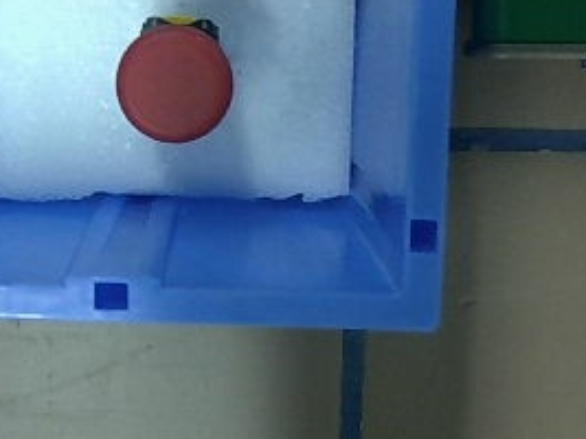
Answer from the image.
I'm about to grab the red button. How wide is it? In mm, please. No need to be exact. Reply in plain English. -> 37 mm or so.
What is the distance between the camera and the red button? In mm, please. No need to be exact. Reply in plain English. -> Maybe 327 mm.
